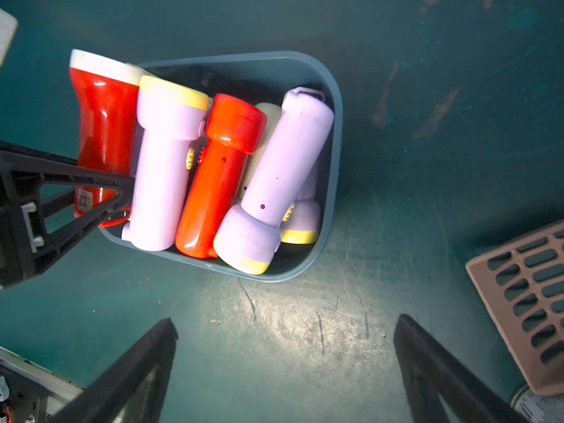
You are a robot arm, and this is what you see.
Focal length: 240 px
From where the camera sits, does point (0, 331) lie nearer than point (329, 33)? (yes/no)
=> No.
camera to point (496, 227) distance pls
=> Approximately 19.2cm.
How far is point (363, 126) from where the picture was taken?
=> Approximately 22.3cm.
